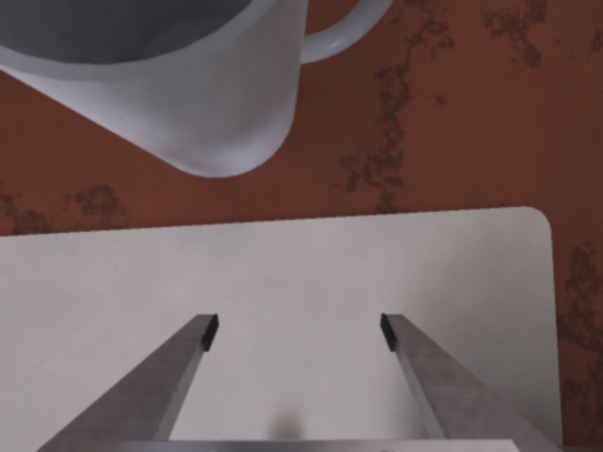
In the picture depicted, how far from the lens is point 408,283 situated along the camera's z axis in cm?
14.4

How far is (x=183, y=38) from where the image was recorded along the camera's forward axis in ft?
0.43

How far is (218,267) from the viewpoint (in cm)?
13.6

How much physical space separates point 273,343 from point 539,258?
0.500ft

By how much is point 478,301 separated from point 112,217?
19.5cm

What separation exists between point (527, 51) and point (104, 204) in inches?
9.40

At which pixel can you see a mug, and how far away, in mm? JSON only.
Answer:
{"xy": [187, 88], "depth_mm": 54}

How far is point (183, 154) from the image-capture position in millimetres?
93

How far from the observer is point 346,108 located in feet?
0.47

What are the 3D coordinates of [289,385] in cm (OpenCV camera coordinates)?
(-0.6, 8.2, 13.9)

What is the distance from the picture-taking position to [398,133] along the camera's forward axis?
144mm

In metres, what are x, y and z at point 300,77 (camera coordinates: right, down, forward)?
(0.000, -0.077, 0.140)

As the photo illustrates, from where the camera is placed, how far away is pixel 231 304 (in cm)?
13.7

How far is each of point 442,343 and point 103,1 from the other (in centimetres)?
21.4

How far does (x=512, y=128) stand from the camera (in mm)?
149
